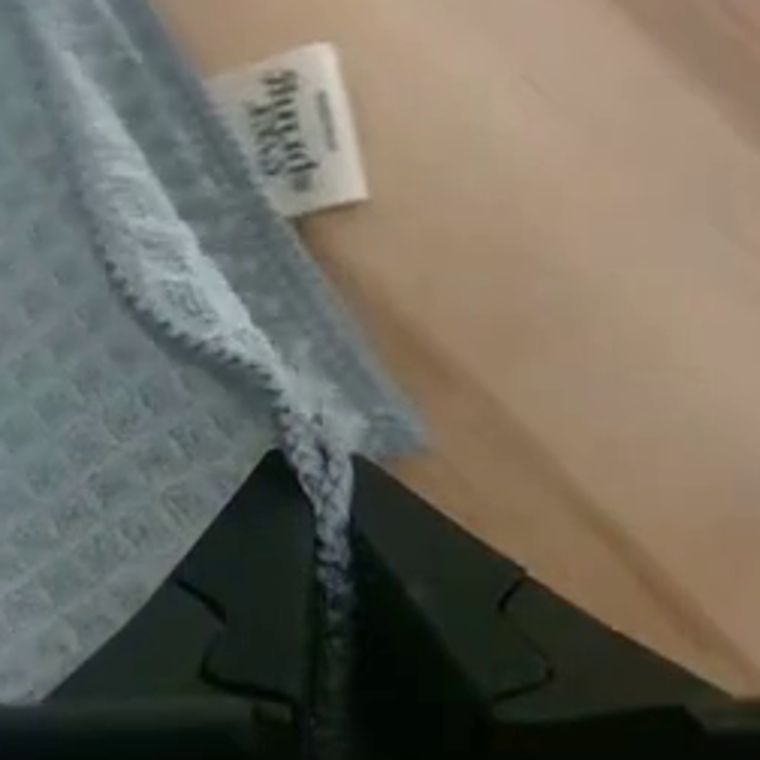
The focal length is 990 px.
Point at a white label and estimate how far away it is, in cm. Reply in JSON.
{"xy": [297, 128], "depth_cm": 15.2}
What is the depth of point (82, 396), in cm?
14.7
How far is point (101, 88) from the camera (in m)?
0.151
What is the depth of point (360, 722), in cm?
8.9
